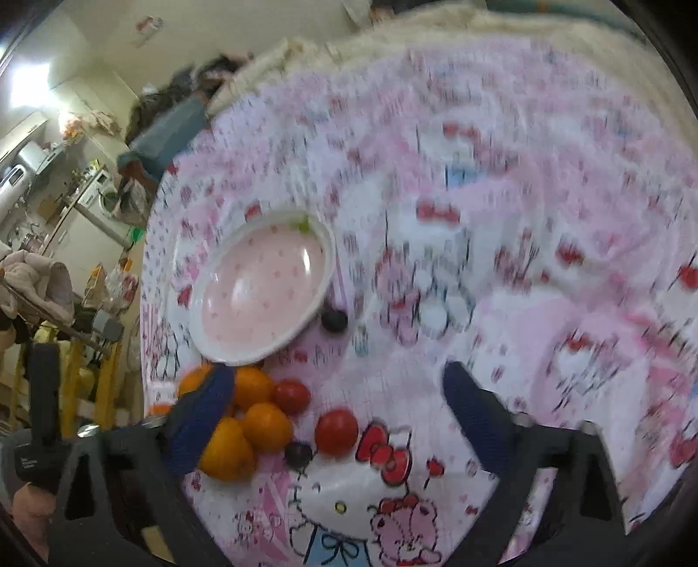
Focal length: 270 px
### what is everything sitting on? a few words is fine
a table with a hello kitty tablecloth

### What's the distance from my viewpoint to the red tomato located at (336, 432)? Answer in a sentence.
From the lens, the red tomato located at (336, 432) is about 0.169 m away.

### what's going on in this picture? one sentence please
a gripper is held over a table with a hello kitty cloth, where a pink spotted dish sits near some orange, red and dark round fruits.

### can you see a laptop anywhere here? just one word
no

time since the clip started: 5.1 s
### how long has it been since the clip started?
it's been 5.1 seconds since the clip started.

